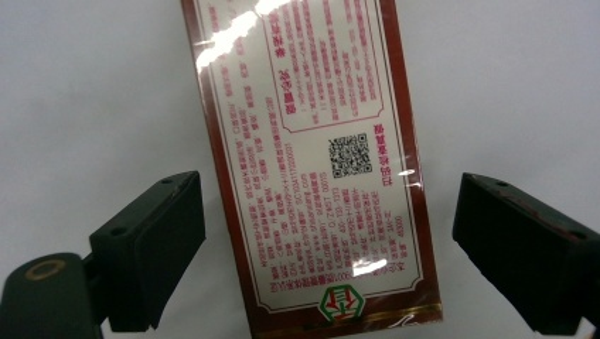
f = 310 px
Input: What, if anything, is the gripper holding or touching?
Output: Nothing
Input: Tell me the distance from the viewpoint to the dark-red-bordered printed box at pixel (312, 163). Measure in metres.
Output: Roughly 0.088 m.
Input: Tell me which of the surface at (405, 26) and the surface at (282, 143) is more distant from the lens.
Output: The surface at (405, 26).
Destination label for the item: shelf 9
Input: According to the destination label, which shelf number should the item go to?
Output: Shelf 9
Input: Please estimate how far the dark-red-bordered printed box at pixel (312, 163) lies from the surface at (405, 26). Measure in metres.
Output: Roughly 0.064 m.
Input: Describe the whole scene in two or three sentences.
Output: A shiny printed box with a dark reddish-brown border lies on a plain pale surface. Its light face is covered in reddish Chinese text, with a square black-and-white code and a green emblem near one end. Dark gripper fingers reach in from the left and right edges of the view.
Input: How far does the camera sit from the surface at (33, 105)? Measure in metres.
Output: Roughly 0.118 m.
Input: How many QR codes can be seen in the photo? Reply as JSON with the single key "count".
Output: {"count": 1}
